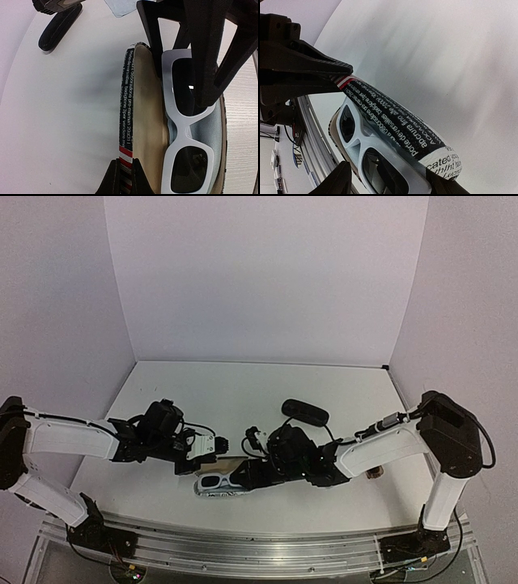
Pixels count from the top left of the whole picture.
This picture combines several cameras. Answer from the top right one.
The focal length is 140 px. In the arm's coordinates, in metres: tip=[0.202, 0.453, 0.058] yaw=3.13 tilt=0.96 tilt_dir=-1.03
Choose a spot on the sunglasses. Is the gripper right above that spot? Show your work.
Sunglasses: pixel (381, 141)
Spot straight below the gripper: (385, 168)
Offset right in the picture ≈ 0.002 m
Offset up in the picture ≈ 0.021 m
Picture right, in the arm's axes = (cos(yaw), sin(yaw)) = (cos(3.13), sin(3.13)) = (-1.000, 0.012)
Picture up, in the arm's axes = (-sin(yaw), cos(yaw)) = (-0.012, -1.000)
Move = offset right × picture right + offset up × picture up = 0.002 × (-1.000, 0.012) + 0.021 × (-0.012, -1.000) = (-0.002, -0.021) m
Goal = tip + move = (0.202, 0.453) + (-0.002, -0.021) = (0.200, 0.432) m
Length of the move = √((-0.002)² + (-0.021)²) = 0.021 m
Lined up (within 0.02 m)? 0.021 ≥ 0.02, so no
